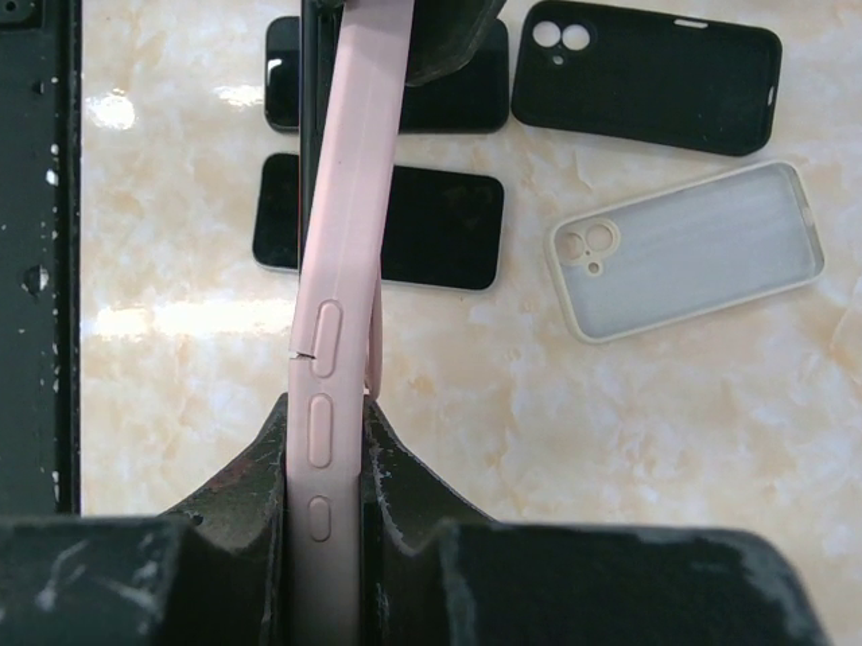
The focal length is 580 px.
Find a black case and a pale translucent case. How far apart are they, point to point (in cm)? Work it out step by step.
Black case: at (668, 84), depth ≈ 34.8 cm
Pale translucent case: at (707, 245), depth ≈ 34.4 cm
Difference in the image plane ≈ 10.0 cm
Depth difference = 34.8 − 34.4 = 0.4 cm
Straight-line distance = √(difference in the image plane² + depth difference²) = √(10.0² + 0.4²) = 10.0 cm
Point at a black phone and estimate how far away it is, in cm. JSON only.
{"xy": [446, 205], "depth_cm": 34.6}
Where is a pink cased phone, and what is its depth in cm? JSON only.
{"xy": [334, 339], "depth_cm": 9.0}
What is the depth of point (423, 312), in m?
0.350
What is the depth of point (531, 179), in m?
0.352
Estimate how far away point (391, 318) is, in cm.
35.1
